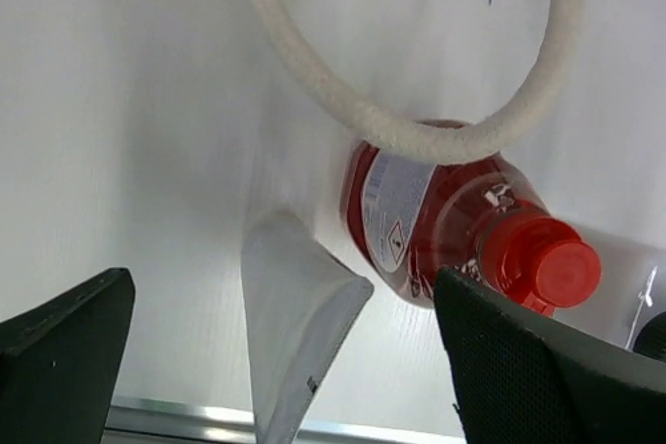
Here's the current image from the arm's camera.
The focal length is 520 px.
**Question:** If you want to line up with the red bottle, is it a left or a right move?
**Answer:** right

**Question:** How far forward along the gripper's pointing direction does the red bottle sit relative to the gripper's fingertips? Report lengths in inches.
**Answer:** 2.2

